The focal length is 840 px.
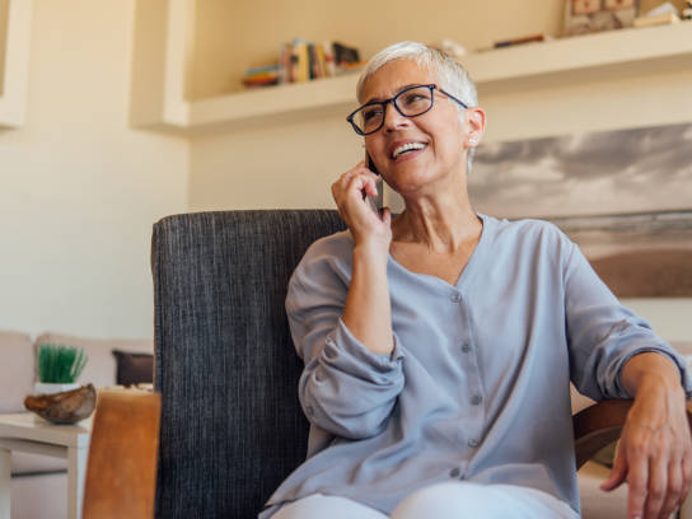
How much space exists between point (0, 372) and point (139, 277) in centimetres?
143

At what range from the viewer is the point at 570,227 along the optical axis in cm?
411

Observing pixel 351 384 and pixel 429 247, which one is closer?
pixel 351 384

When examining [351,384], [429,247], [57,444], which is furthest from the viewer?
[57,444]

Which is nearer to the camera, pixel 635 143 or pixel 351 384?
pixel 351 384

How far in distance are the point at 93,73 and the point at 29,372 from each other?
1.93 metres

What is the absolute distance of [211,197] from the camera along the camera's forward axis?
546 cm

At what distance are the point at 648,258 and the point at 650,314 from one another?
26 centimetres

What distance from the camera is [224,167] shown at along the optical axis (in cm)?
540

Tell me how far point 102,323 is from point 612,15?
3.32 meters

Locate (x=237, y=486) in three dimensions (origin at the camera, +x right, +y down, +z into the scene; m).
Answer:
(-0.19, 0.39, 1.47)

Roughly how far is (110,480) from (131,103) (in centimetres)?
449

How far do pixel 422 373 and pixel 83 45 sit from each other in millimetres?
4325

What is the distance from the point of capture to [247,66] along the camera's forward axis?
5.56 meters

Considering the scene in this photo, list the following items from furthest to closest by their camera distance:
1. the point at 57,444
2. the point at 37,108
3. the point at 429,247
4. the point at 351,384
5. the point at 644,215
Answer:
the point at 37,108, the point at 644,215, the point at 57,444, the point at 429,247, the point at 351,384

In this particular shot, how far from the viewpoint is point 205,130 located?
17.5 ft

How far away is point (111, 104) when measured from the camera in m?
5.16

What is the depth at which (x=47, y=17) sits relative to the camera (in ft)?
16.0

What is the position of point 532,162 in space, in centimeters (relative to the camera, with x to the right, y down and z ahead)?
(94, -49, 425)

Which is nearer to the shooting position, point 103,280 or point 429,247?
point 429,247

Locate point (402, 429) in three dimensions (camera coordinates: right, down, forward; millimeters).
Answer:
(88, 265, 1318)

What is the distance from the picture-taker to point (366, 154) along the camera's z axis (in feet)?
5.02

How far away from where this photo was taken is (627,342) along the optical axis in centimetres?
123
